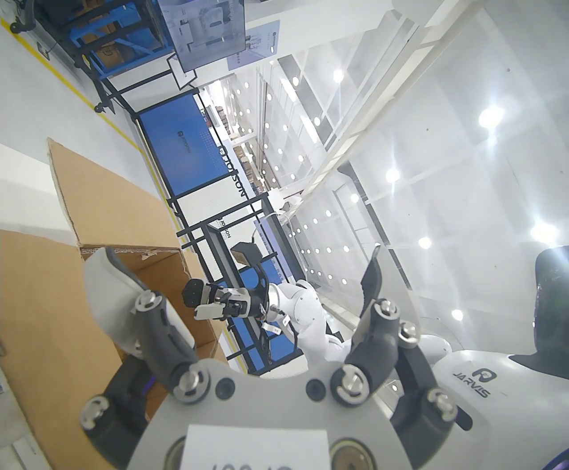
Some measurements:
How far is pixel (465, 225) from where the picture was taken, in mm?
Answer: 3920mm
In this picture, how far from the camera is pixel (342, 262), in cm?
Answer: 678.3cm
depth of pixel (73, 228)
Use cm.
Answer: 20.0cm
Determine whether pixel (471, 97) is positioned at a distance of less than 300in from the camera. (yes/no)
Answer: Yes
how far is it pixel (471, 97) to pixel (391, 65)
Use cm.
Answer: 143.2cm
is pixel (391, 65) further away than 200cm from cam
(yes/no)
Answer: Yes
